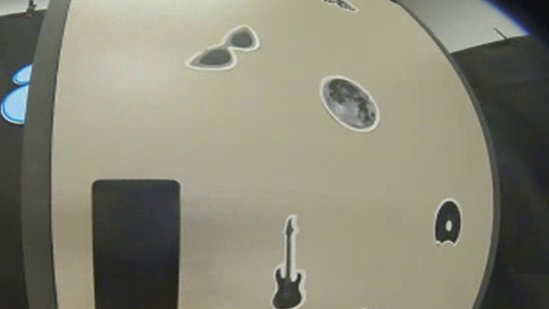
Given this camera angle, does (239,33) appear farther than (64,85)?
Yes

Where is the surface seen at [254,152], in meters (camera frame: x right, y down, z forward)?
(-0.010, -0.001, 0.174)

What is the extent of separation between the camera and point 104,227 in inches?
4.00

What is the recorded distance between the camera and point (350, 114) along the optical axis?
0.209m

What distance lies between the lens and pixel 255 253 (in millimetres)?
163

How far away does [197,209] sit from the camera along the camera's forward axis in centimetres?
15.4

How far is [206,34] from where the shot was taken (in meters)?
0.180

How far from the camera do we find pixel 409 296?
0.212 m

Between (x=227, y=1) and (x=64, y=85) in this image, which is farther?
(x=227, y=1)

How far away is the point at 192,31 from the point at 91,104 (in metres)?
0.077

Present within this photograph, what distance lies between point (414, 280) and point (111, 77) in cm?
24.3

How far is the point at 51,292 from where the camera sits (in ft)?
0.353

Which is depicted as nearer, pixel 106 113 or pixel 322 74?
pixel 106 113

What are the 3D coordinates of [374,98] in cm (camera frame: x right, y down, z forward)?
(7.4, -4.7, 22.5)

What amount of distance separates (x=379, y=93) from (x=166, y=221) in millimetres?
185

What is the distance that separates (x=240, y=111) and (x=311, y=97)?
0.049 meters

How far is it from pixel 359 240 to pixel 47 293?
0.175 metres

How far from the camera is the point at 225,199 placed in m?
0.161

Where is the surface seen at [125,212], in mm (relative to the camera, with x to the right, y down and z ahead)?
(-52, 23, 106)

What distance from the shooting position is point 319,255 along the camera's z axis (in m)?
0.180

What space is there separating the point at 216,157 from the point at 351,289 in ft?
0.399
